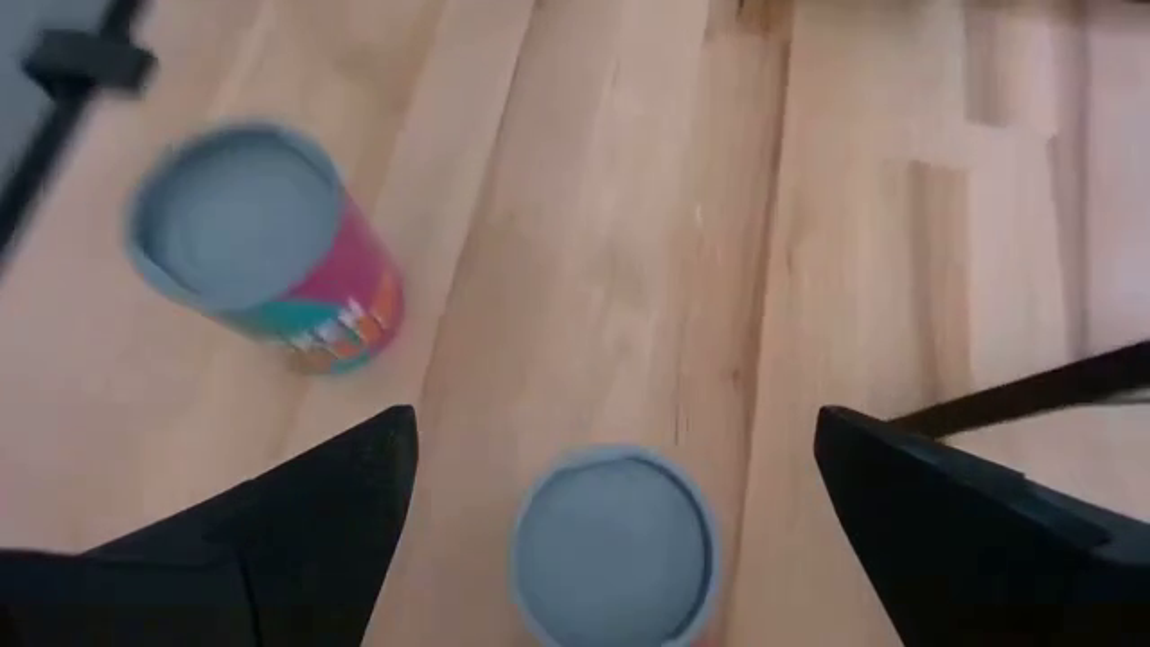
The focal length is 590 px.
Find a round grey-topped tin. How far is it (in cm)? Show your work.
Pixel: (617, 536)
Opposite edges: (513, 546), (717, 546)
Span in pixels = 717 − 513 = 204 px
Actual span ≈ 6.2 cm
Depth = focal length × actual span / span in pixels = 590 × 6.2 / 204 = 17.9 cm
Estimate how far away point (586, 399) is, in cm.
24.5
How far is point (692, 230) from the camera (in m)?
0.27
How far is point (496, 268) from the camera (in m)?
0.26
